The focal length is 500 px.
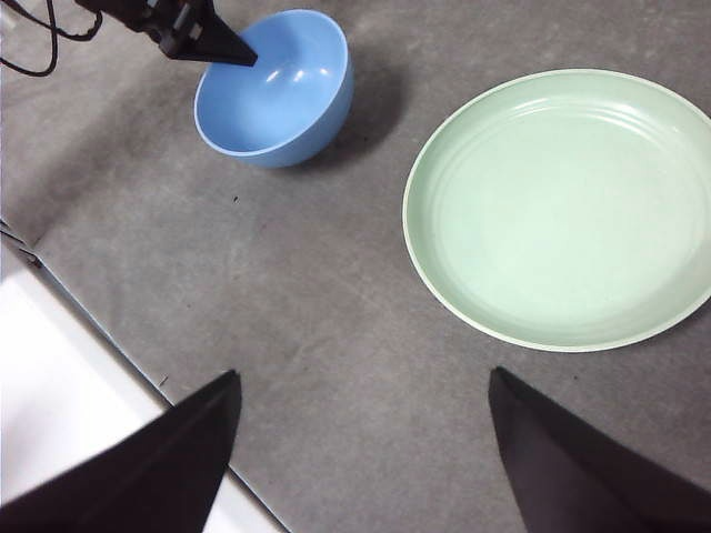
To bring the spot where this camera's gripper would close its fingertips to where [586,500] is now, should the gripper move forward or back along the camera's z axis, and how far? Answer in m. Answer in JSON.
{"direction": "back", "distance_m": 0.045}

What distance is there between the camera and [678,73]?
1.150 feet

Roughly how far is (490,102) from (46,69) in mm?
535

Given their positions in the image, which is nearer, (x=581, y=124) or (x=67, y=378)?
(x=581, y=124)

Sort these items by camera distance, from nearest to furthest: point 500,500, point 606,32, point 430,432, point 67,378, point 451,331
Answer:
point 500,500 < point 430,432 < point 451,331 < point 606,32 < point 67,378

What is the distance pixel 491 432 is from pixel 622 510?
0.240 meters

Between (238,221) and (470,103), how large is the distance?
0.206m

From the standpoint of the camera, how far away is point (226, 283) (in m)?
0.396

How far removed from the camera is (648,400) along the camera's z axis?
280 millimetres

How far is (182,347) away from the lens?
385 mm

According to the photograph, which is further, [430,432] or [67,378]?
[67,378]

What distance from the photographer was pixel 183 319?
395 millimetres

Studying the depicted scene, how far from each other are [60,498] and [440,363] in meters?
0.269

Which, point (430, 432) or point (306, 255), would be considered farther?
point (306, 255)

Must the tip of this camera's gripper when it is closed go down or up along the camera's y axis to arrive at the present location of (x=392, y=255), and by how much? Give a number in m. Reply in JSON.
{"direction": "up", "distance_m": 0.036}

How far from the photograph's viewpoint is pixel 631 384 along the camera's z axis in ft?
0.935

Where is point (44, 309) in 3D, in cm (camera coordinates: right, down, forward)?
(-28.1, 3.9, 44.4)

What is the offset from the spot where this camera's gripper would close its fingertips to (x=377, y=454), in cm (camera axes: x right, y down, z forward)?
(0.7, 8.8, 18.8)

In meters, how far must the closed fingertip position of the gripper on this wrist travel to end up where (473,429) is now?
0.201

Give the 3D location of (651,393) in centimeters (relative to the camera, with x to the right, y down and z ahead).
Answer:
(16.0, 7.2, 28.0)

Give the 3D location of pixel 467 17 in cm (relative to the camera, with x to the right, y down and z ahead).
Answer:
(8.7, -21.1, 42.9)

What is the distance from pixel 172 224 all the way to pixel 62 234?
0.122m

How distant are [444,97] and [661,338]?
0.772 ft

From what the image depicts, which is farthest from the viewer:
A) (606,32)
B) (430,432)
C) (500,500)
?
(606,32)

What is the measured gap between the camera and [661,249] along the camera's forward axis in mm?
308

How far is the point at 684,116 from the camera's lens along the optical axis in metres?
0.328

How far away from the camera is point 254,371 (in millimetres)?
359
